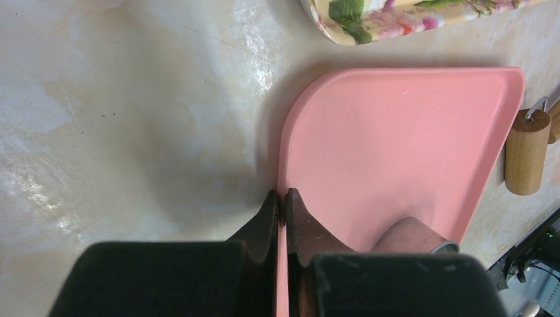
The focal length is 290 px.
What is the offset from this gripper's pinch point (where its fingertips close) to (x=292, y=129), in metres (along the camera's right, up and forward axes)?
(0.003, 0.033, -0.017)

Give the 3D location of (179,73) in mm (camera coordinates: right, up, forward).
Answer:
(-38, 31, 103)

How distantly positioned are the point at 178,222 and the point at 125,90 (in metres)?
0.06

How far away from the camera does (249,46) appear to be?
0.11m

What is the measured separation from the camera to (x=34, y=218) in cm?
9.8

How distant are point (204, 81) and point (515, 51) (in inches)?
9.47

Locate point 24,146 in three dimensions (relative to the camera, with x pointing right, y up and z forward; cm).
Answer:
(-8.2, 0.4, 8.9)

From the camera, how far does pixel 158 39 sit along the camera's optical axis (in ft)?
0.31

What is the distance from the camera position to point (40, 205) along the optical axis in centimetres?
9.8

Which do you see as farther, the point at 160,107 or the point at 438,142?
the point at 438,142

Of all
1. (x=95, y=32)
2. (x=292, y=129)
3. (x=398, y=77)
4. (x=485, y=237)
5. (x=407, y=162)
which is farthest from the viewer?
(x=485, y=237)

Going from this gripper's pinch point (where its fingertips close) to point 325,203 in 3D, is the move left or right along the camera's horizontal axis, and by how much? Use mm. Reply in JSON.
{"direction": "right", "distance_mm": 24}

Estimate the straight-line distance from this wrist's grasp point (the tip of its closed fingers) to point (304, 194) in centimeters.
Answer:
1.4

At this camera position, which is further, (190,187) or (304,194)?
(304,194)

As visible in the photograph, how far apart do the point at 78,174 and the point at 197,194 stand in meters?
0.04

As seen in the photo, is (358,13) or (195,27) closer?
(195,27)

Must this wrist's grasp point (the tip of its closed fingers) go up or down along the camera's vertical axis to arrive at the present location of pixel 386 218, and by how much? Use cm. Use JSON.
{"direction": "down", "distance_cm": 2.7}

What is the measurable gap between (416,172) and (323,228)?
0.472ft

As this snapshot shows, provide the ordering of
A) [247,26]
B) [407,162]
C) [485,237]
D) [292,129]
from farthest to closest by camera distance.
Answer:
[485,237]
[407,162]
[292,129]
[247,26]

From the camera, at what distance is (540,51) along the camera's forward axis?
0.778 feet

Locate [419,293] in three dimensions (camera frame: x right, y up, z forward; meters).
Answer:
(0.015, -0.015, 0.030)

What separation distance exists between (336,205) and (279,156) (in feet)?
0.19

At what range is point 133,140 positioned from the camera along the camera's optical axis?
10.4 centimetres

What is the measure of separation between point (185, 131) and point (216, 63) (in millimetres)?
29

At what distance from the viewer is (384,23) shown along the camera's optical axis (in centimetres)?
12.7

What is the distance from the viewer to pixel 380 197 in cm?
19.9

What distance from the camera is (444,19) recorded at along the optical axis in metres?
0.14
